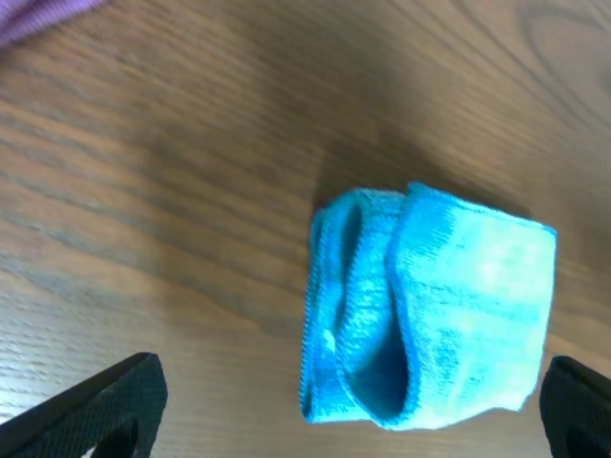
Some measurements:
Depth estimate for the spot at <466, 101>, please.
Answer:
26 centimeters.
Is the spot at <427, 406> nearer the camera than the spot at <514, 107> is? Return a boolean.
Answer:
True
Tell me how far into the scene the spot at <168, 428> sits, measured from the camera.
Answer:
19 centimeters.
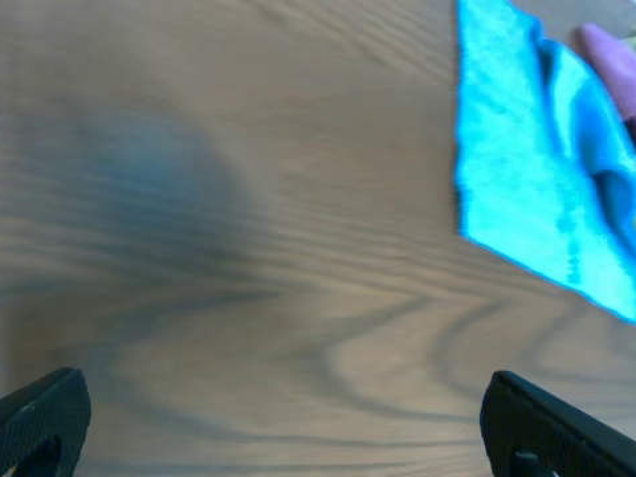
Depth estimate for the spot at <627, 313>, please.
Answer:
44 centimeters.
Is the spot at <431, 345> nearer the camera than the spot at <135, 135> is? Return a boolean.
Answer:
False
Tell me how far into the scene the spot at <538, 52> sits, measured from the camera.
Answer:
47 centimeters.
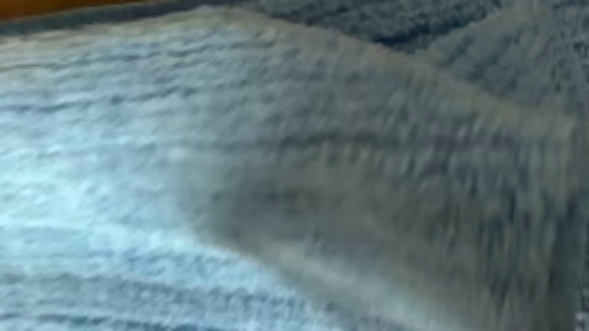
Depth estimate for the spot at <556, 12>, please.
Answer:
13 centimeters.
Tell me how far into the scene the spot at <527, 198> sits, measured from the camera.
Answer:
12 centimeters.
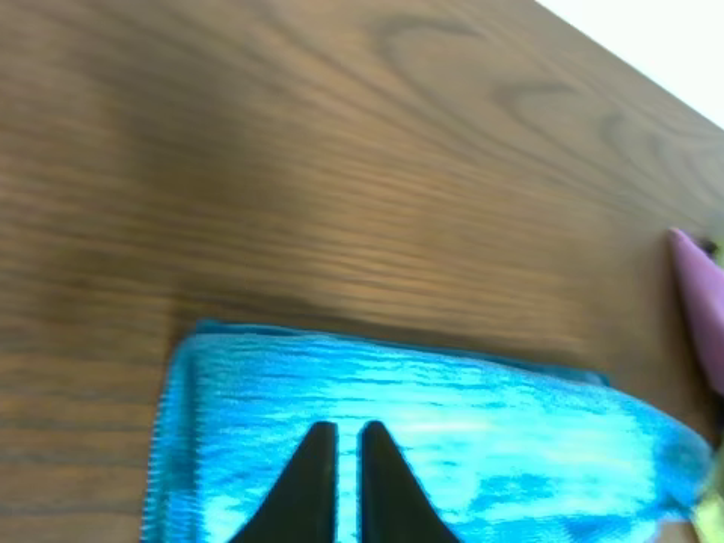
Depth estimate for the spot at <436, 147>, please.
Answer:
28 centimeters.
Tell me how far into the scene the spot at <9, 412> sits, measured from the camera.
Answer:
14 centimeters.
